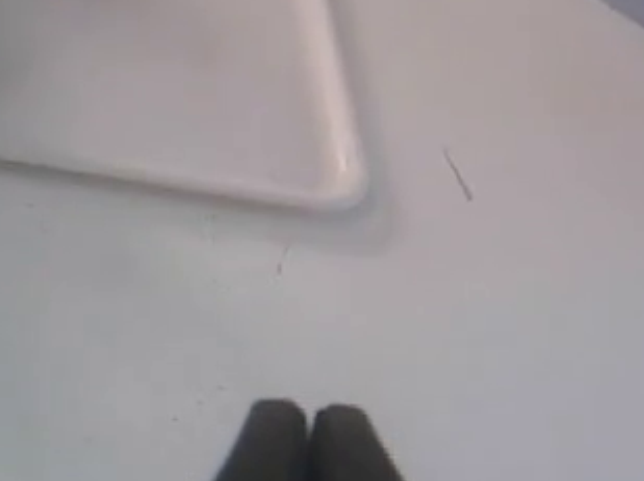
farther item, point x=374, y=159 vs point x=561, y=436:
point x=374, y=159
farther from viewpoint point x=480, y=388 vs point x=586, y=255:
point x=586, y=255
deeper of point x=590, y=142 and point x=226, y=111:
point x=590, y=142
